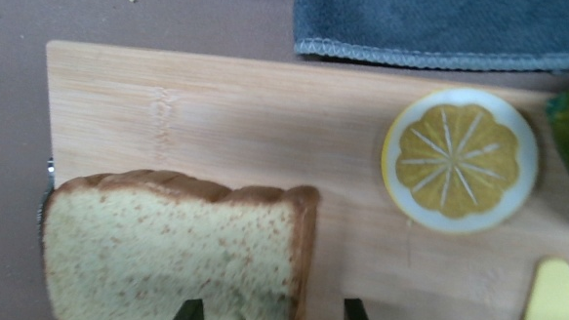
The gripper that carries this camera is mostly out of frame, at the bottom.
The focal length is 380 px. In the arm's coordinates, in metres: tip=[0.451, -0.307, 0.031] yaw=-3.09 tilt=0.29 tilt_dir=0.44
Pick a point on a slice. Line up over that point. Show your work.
Slice: pixel (139, 243)
Spot straight below the gripper: (278, 306)
Gap right in the picture ~ -0.071 m
Gap up in the picture ~ 0.023 m
Picture right, in the arm's axes = (cos(yaw), sin(yaw)) = (cos(-3.09), sin(-3.09)) = (-0.999, -0.052)
Picture up, in the arm's axes = (-sin(yaw), cos(yaw)) = (0.052, -0.999)
Move = gap right * picture right + gap up * picture up = -0.071 * (-0.999, -0.052) + 0.023 * (0.052, -0.999) = (0.072, -0.019) m
Target = tip + move = (0.451, -0.307) + (0.072, -0.019) = (0.523, -0.326) m
Distance to move = sqrt(0.072**2 + (-0.019)**2) = 0.074 m
Already lined up (within 0.02 m)? 0.074 >= 0.02, so no
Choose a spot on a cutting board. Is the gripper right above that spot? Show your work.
Cutting board: pixel (236, 122)
Spot straight below the gripper: (278, 306)
Gap right in the picture ~ -0.024 m
Gap up in the picture ~ 0.081 m
Picture right, in the arm's axes = (cos(yaw), sin(yaw)) = (cos(-3.09), sin(-3.09)) = (-0.999, -0.052)
Picture up, in the arm's axes = (-sin(yaw), cos(yaw)) = (0.052, -0.999)
Move = gap right * picture right + gap up * picture up = -0.024 * (-0.999, -0.052) + 0.081 * (0.052, -0.999) = (0.028, -0.080) m
Target = tip + move = (0.451, -0.307) + (0.028, -0.080) = (0.479, -0.387) m
Distance to move = sqrt(0.028**2 + (-0.080)**2) = 0.085 m
Lined up (within 0.02 m)? 0.085 >= 0.02, so no
